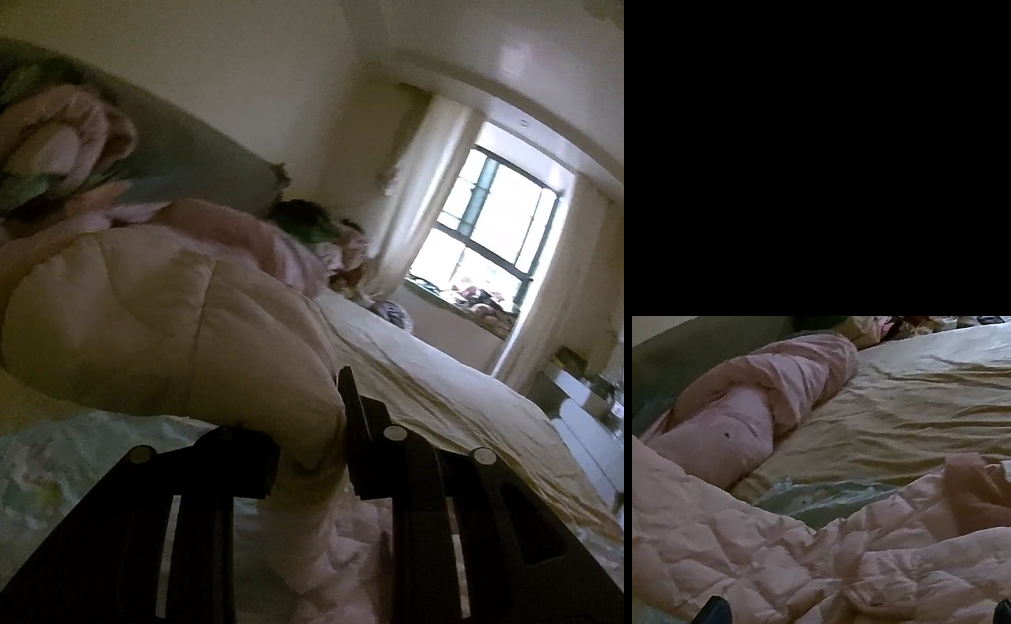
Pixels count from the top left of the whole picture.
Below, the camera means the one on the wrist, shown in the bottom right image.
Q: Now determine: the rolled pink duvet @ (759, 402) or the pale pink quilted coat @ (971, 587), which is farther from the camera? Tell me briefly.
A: The rolled pink duvet lies farther out.
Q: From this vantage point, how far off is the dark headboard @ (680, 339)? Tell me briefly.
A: It's 55.5 in away.
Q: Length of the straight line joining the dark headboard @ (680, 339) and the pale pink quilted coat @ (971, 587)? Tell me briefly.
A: Just about 64.0 in.
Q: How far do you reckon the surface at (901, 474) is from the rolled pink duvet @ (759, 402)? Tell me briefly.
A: Approximately 19.6 in.
